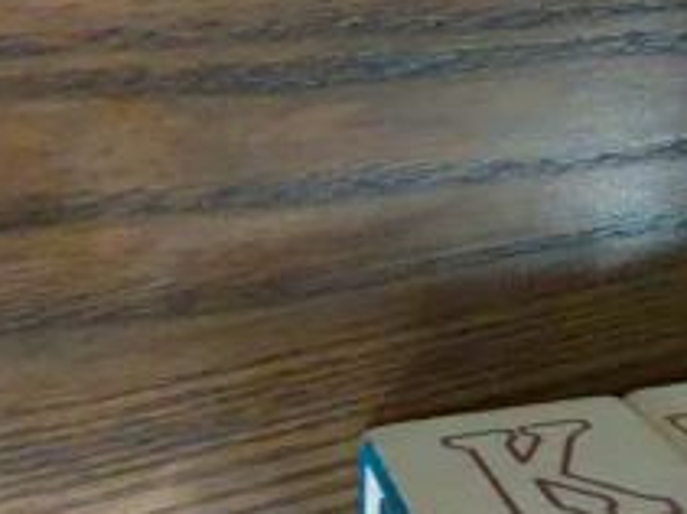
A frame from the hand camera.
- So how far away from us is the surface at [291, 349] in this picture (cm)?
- 10.8 centimeters.
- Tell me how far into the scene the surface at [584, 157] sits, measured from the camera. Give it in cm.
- 11.3 centimeters.
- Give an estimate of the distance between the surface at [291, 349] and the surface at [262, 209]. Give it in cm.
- 1.5 centimeters.
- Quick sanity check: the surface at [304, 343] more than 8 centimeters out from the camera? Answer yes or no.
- Yes.
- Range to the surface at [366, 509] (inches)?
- 4.5 inches.
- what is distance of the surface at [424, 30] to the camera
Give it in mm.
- 103 millimeters.
